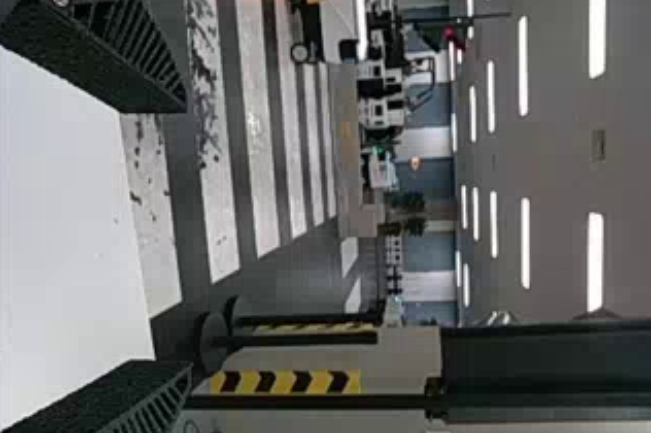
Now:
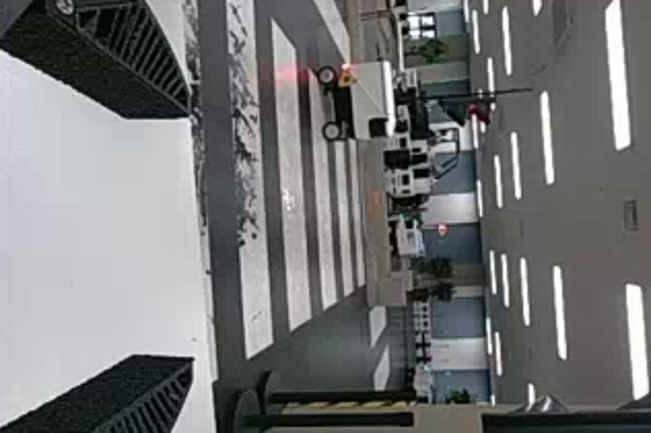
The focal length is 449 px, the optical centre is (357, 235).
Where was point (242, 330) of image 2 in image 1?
[206, 255]
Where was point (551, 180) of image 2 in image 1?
[524, 111]
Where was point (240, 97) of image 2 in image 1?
[195, 6]
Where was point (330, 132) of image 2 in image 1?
[298, 54]
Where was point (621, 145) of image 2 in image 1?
[594, 72]
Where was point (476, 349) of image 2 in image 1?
[446, 281]
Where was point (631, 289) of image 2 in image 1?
[593, 217]
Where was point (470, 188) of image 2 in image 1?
[445, 122]
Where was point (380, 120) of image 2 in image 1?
[350, 42]
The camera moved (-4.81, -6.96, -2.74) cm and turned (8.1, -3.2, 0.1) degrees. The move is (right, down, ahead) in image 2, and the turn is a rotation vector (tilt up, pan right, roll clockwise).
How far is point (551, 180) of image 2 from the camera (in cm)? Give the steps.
Same point in image 1: (524, 111)
Lens distortion: small
Without the rotation = (524, 111) rotated by (-8.1, 3.2, -0.1) degrees = (548, 175)
Shift in y = 175 - 180 = -5 px, too small to triangulate
Depth ≈ 612.3 cm
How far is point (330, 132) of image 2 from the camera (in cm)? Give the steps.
Same point in image 1: (298, 54)
Lens distortion: small
Without the rotation = (298, 54) rotated by (-8.1, 3.2, -0.1) degrees = (325, 125)
Shift in y = 125 - 132 = -7 px, too small to triangulate
Depth ≈ 449.1 cm
